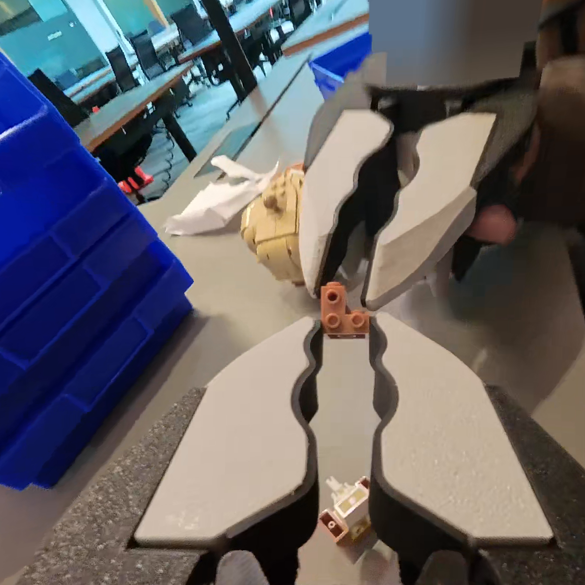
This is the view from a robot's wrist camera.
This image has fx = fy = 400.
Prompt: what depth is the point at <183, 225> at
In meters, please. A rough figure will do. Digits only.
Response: 0.54

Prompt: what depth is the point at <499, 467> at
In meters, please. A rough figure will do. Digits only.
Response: 0.07

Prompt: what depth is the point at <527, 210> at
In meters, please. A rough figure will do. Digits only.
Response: 0.25

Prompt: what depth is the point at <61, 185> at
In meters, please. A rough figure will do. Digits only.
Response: 0.31

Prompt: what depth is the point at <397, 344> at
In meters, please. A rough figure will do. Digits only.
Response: 0.11

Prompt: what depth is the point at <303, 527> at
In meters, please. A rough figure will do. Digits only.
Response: 0.07

